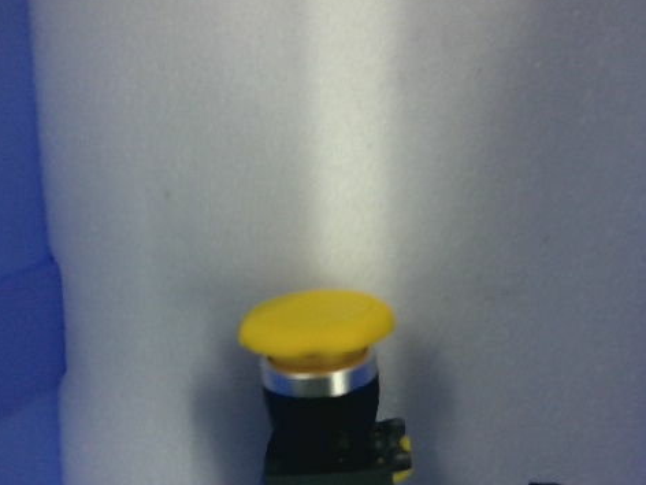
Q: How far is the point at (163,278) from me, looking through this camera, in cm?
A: 17.7 cm, roughly.
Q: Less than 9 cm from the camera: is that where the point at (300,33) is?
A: no
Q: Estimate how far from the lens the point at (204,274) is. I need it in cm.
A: I'd estimate 17.7 cm.
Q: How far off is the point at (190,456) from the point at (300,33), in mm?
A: Somewhere around 123 mm.
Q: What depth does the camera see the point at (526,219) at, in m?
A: 0.174 m, roughly.
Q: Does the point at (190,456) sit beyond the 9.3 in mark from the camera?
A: no
